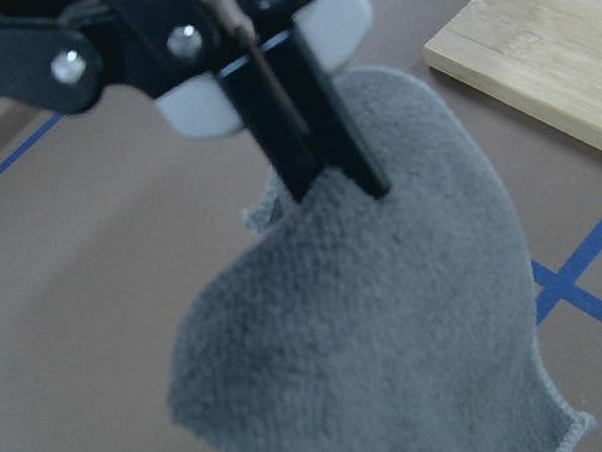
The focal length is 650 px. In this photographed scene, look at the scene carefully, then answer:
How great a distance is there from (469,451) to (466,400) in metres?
0.016

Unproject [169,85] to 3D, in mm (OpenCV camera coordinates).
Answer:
(-21, -23, 106)

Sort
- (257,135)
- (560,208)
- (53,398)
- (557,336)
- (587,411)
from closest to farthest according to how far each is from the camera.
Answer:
1. (257,135)
2. (587,411)
3. (557,336)
4. (560,208)
5. (53,398)

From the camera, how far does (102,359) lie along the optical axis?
15.91 inches

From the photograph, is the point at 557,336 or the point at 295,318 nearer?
the point at 295,318

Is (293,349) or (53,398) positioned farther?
(53,398)

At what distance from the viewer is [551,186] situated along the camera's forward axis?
37.8 centimetres

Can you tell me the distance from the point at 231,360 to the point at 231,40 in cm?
5.3

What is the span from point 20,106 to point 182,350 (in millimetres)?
525

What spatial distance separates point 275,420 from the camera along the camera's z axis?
112 mm

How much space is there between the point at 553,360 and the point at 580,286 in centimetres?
4.3

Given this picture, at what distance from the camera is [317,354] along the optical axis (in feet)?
0.383

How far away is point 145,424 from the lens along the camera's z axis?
371 mm

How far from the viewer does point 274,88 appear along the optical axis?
4.25 inches

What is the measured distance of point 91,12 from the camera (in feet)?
0.331

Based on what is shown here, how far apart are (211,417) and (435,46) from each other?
37.9 cm

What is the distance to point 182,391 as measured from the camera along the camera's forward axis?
0.110m

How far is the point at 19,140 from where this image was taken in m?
0.546

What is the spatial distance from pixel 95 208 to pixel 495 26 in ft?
0.991

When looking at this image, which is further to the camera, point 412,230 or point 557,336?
point 557,336

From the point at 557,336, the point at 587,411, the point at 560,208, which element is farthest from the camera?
the point at 560,208

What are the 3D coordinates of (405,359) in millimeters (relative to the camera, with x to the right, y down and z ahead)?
(21, 27, 132)

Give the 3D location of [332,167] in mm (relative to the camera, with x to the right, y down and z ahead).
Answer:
(6, -10, 120)
